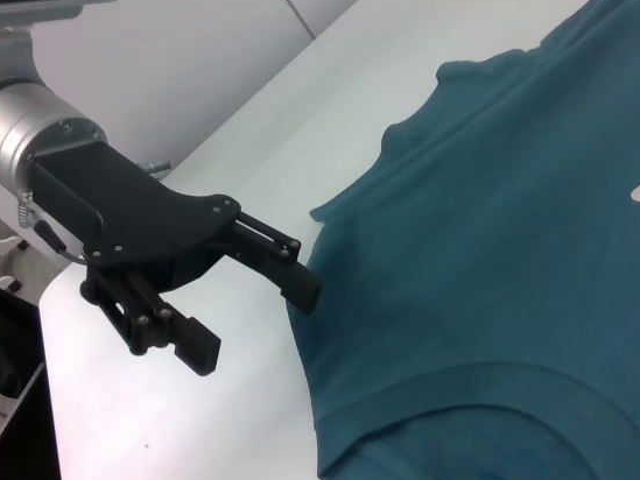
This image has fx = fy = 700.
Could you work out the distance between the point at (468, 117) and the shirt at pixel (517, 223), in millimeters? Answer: 110 mm
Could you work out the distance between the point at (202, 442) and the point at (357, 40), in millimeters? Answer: 452 mm
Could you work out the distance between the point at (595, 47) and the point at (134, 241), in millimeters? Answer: 313 mm
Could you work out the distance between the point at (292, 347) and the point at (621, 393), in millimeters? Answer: 205 mm
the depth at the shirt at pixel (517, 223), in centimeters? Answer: 39.5 cm
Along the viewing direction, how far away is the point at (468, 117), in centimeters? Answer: 47.7 cm
